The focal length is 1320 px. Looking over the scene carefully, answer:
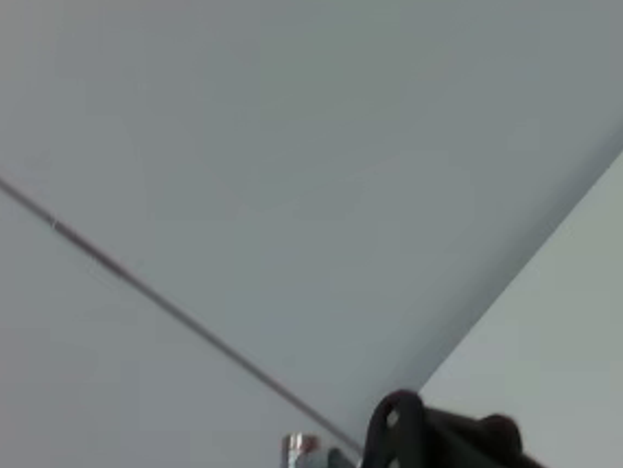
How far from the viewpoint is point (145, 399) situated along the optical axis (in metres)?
0.707

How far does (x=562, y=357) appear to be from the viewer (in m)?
0.665

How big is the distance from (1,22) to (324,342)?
0.240 m

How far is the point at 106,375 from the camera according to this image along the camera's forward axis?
27.45 inches

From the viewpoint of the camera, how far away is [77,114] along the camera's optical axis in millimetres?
655

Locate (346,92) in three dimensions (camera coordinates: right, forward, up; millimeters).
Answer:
(18, 691, 74)

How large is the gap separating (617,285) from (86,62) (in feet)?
0.939

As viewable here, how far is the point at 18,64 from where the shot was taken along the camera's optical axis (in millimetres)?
640

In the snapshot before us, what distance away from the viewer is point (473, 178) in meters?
0.727

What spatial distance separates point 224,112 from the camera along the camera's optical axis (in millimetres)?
675

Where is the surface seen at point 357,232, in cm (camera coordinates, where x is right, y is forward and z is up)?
(2.5, 71.6, 0.1)

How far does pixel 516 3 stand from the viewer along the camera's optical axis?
0.703m

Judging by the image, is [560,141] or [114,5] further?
[560,141]

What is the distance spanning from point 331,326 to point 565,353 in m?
0.134

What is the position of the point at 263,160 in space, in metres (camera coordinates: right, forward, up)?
(-0.025, 0.689, 0.038)

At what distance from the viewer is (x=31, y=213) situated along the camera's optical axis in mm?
663

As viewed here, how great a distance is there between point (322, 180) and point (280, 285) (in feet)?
0.200

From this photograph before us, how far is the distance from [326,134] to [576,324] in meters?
0.163

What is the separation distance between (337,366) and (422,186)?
0.362ft
